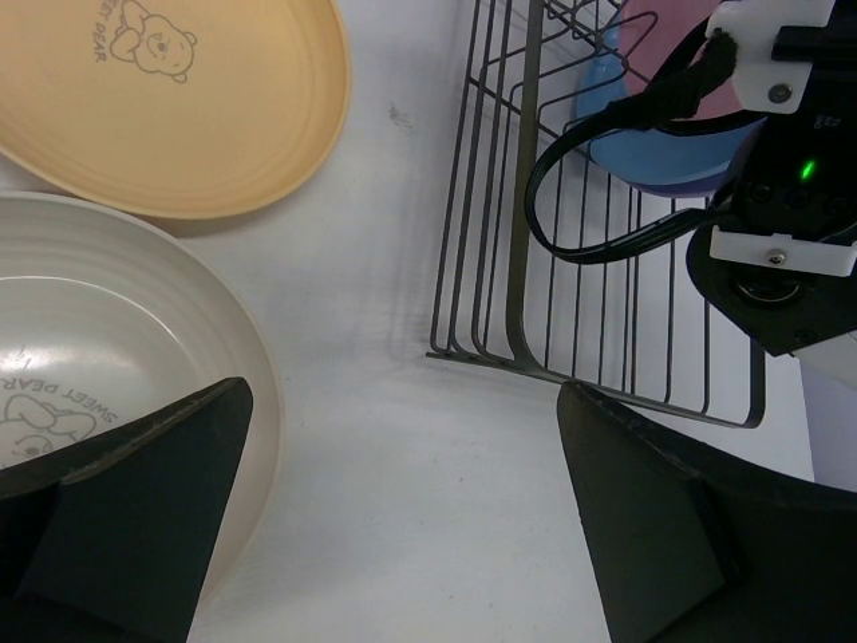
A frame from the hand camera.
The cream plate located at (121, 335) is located 163mm from the end effector's fingertips.
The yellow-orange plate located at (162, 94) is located 218mm from the end effector's fingertips.
